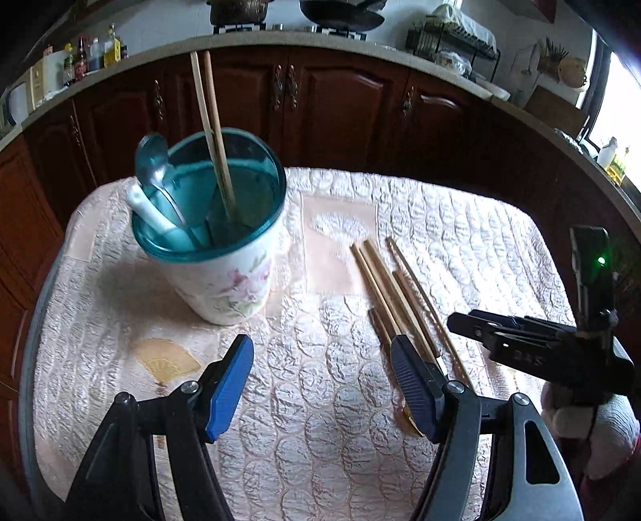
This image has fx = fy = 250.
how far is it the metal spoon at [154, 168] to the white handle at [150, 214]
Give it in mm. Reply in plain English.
About 37 millimeters apart.
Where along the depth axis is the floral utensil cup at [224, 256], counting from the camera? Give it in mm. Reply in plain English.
Looks like 138 millimeters.
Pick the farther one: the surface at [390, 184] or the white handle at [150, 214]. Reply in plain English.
The surface at [390, 184] sits farther back.
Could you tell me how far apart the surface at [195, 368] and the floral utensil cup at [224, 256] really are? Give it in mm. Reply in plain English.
Roughly 123 millimeters in a straight line.
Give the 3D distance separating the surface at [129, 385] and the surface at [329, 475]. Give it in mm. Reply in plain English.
The distance is about 197 millimeters.
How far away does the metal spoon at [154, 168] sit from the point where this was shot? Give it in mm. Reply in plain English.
Around 143 millimeters.
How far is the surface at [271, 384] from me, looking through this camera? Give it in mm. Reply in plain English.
That's 195 millimeters.
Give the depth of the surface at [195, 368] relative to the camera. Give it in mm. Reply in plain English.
191 millimeters.
